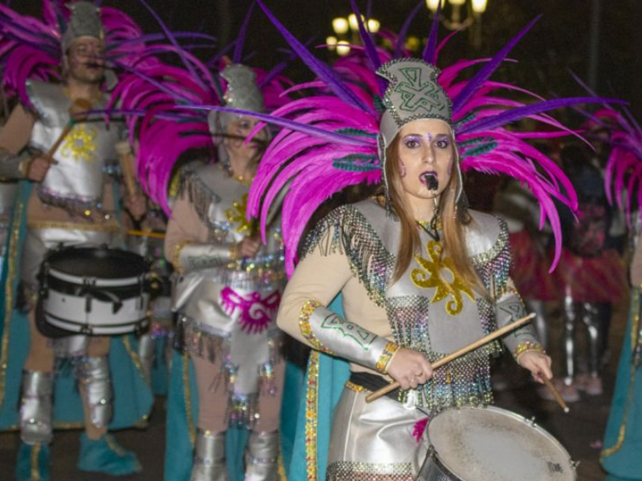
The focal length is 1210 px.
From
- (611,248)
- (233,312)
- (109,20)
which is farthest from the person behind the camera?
(611,248)

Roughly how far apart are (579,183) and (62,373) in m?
3.95

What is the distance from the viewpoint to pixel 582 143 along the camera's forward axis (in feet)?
28.7

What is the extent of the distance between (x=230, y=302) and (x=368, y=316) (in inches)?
74.7

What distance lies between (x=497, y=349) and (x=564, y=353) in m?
5.15

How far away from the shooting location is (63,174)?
6.41m

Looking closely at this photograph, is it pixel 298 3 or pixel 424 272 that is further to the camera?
pixel 298 3

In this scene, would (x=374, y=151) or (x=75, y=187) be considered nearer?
(x=374, y=151)

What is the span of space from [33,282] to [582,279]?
401 centimetres

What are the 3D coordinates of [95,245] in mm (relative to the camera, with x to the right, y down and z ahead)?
(-1175, 27, 6348)

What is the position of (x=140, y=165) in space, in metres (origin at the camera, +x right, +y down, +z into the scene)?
(-0.89, -0.37, 5.99)

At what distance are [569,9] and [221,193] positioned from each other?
22971 millimetres

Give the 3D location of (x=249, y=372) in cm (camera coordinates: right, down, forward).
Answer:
(-33, 61, 558)

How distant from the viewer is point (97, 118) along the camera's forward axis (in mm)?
6391

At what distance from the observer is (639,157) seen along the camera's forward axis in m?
6.14

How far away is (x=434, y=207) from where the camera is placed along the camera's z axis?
12.9ft

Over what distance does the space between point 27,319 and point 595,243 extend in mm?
4061

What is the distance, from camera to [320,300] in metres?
3.71

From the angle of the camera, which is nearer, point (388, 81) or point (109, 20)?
point (388, 81)

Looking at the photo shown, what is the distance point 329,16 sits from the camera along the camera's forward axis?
33.6ft

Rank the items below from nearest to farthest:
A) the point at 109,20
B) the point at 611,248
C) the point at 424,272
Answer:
the point at 424,272
the point at 109,20
the point at 611,248

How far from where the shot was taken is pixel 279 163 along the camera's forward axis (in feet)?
13.5

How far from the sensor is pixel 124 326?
598 centimetres
